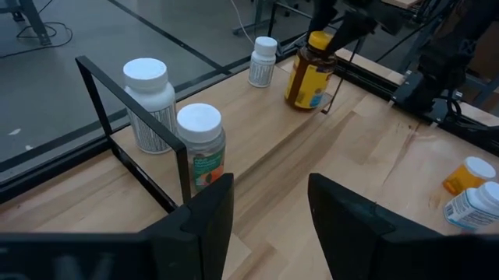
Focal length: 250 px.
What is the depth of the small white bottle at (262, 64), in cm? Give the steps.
Actual size ≈ 10.2 cm
Edges: (259, 87), (266, 36)
Apparent size = sqrt((266 - 259)^2 + (87 - 36)^2) = 51 px
Depth = focal length * actual size / apparent size = 250 * 10.2 / 51 = 50.0 cm
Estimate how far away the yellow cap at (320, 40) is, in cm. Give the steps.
Actual size ≈ 3.4 cm
Edges: (309, 36), (328, 43)
Apparent size = sqrt((328 - 309)^2 + (43 - 36)^2) = 20 px
Depth = focal length * actual size / apparent size = 250 * 3.4 / 20 = 42.5 cm
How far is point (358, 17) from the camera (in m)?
0.366
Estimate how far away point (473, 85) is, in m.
1.983
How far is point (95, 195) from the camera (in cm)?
37.5
